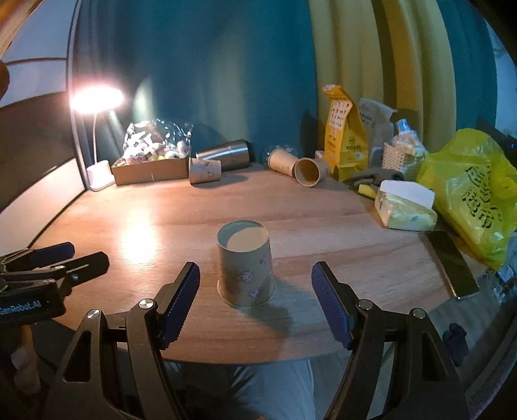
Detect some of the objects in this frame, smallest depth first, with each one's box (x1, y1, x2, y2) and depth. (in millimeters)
paper cup: [217, 220, 275, 307], 193 mm
white woven basket: [382, 143, 424, 181], 385 mm
yellow paper bag: [323, 85, 368, 181], 474 mm
paper cup: [189, 158, 221, 184], 496 mm
paper cup: [294, 158, 330, 187], 505 mm
cardboard box: [111, 157, 189, 185], 538 mm
paper cup: [268, 148, 298, 177], 538 mm
clear plastic bag: [122, 119, 193, 164], 542 mm
metal tumbler: [196, 139, 250, 171], 571 mm
clear plastic bag: [259, 144, 302, 169], 627 mm

